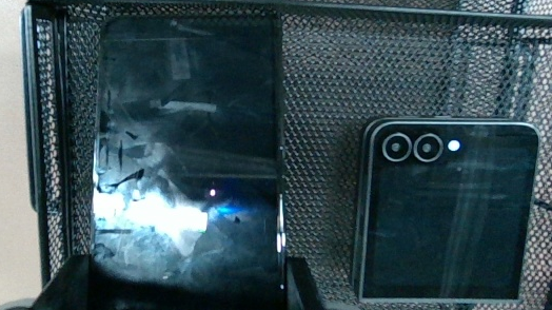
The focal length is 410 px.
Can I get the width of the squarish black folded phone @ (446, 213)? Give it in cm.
7.3
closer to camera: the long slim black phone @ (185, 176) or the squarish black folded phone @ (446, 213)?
long slim black phone
